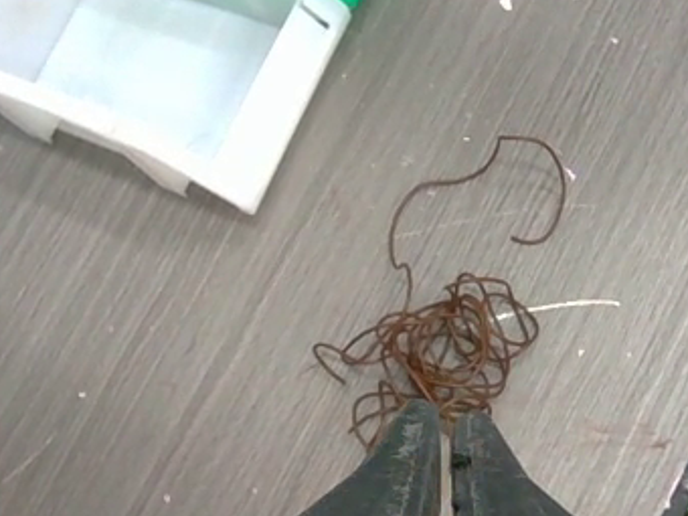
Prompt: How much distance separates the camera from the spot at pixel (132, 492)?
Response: 45.0 cm

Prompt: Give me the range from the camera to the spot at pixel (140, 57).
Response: 52.1 cm

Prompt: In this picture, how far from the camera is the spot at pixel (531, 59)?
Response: 46.6 cm

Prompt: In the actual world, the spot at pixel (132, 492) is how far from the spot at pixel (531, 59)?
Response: 30.5 cm

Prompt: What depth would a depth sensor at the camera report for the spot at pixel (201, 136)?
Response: 49.7 cm

